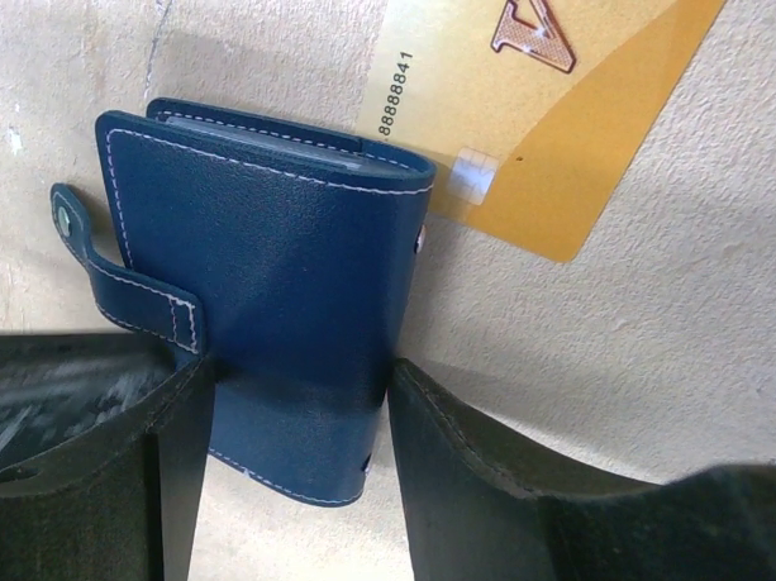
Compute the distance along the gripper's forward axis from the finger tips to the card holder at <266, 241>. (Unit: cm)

Around 0.5 cm.

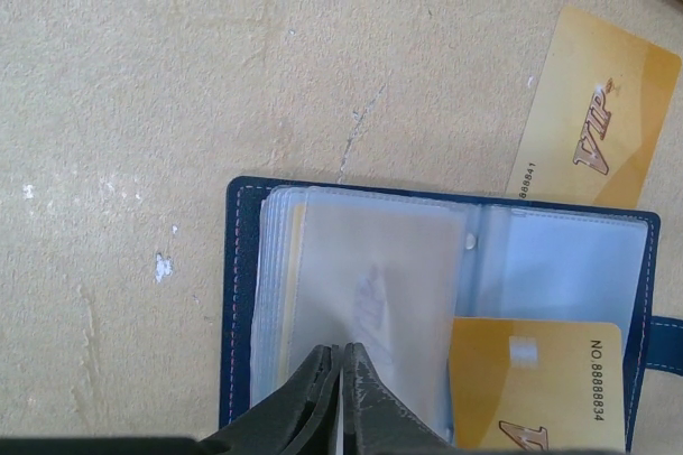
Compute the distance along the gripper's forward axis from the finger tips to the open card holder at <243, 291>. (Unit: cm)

Around 1.9 cm.

